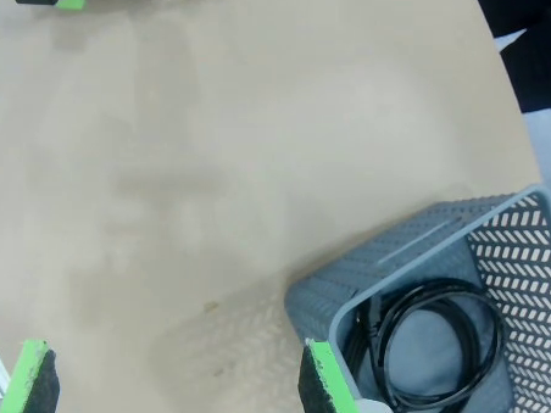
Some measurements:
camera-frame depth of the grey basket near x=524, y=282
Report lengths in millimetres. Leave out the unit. 378
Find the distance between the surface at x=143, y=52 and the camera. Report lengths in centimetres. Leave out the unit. 34.4
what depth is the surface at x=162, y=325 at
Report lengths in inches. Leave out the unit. 13.5
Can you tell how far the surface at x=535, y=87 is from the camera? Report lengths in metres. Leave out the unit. 0.697
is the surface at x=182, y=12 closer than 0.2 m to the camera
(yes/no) No
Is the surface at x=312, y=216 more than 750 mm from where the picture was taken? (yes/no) No
